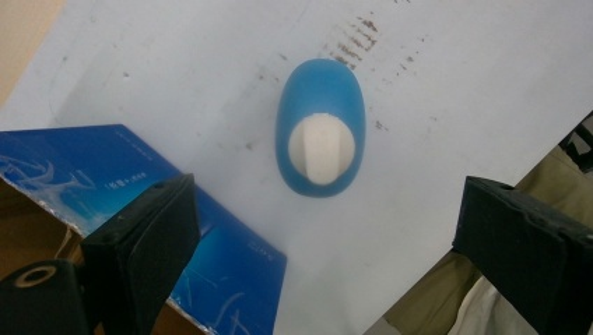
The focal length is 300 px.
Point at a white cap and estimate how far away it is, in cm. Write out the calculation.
Location: (322, 145)
Endpoints: (298, 124), (345, 171)
Size in pixels = sqrt((345 - 298)**2 + (171 - 124)**2) = 66 px
True size ~ 3.2 cm
Distance from the camera = focal length * true size / size in pixels = 300 * 3.2 / 66 = 14.5 cm
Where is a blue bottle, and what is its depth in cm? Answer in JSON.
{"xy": [319, 122], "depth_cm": 14.7}
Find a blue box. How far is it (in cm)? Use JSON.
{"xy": [83, 168], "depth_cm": 23.6}
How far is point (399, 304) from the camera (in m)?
0.516
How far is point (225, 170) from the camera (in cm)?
34.8
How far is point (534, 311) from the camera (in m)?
0.069
